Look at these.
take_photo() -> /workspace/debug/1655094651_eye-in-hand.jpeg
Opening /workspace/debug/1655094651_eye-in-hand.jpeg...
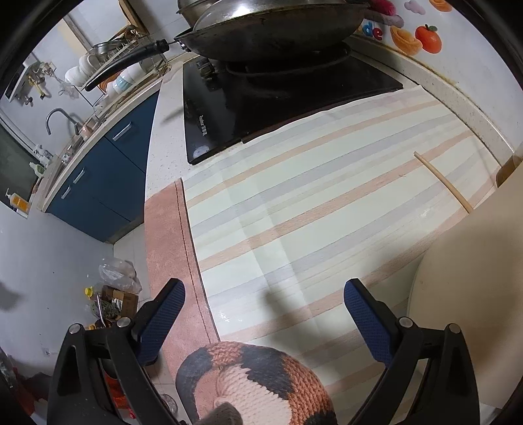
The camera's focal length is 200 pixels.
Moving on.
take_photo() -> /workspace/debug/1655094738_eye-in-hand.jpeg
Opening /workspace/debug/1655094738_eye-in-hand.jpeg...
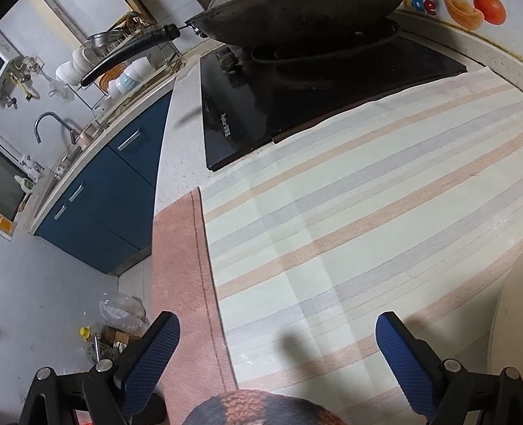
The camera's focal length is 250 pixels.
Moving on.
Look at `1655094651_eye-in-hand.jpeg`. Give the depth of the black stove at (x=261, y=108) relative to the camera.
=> 270 mm.
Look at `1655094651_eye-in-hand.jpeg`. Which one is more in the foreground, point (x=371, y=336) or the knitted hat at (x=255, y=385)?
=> Point (x=371, y=336).
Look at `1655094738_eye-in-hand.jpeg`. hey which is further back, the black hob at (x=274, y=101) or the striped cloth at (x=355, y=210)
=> The black hob.
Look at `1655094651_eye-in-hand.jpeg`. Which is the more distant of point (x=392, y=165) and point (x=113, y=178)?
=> Point (x=113, y=178).
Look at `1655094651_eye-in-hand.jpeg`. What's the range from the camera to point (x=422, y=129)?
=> 187 mm.
